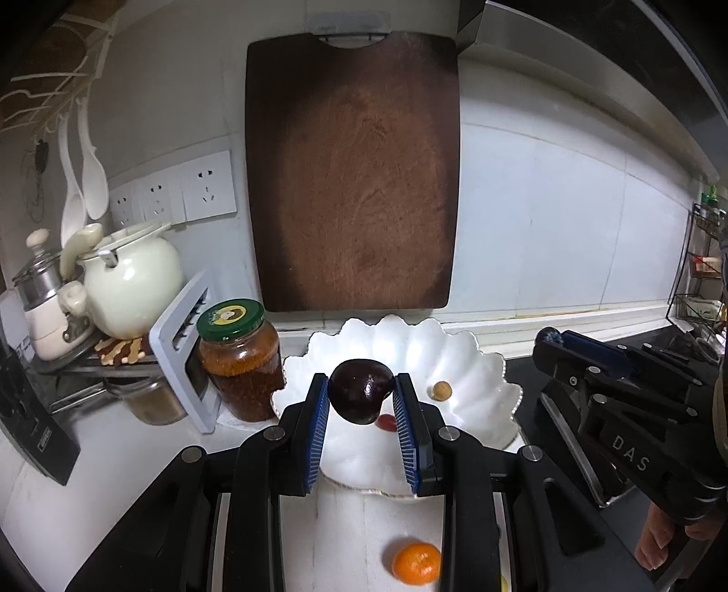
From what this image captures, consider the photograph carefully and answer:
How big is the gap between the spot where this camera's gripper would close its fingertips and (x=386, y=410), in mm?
243

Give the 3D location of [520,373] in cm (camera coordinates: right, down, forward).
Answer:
(25.8, 10.3, 39.2)

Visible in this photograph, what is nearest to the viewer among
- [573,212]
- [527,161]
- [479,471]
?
[479,471]

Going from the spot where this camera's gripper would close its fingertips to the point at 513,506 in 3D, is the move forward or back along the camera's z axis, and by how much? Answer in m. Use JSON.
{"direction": "back", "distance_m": 0.077}

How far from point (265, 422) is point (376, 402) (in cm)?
28.0

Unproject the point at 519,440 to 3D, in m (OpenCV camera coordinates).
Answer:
(0.205, 0.169, 0.289)

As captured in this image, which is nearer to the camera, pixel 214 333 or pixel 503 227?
pixel 214 333

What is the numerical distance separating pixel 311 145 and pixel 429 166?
0.478 feet

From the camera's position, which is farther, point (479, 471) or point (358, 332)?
point (358, 332)

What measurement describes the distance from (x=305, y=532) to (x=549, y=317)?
531mm

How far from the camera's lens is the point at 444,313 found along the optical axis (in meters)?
0.449

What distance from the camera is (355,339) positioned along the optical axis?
0.415m

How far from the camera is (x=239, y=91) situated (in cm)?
26.4

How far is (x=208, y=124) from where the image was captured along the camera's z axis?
282 millimetres

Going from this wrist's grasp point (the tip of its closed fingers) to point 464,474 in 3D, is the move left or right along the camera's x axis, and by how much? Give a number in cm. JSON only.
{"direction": "right", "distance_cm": 2.7}

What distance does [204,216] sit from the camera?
1.133 ft

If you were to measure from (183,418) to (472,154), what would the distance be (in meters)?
0.562

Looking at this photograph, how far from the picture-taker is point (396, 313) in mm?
440

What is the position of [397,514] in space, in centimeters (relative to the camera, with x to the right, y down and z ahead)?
(3.7, 20.8, 22.8)

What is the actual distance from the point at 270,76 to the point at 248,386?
1.245 feet

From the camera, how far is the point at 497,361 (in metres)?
0.330

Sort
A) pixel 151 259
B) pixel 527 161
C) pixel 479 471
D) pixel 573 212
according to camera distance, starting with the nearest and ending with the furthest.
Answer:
pixel 479 471
pixel 151 259
pixel 527 161
pixel 573 212

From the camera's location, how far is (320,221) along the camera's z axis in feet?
1.110

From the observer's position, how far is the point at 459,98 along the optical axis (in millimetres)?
261

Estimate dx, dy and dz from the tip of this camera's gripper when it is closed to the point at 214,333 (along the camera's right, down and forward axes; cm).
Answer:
(-15.6, -1.0, 13.7)

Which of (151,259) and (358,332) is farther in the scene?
(358,332)

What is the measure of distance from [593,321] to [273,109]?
0.702 meters
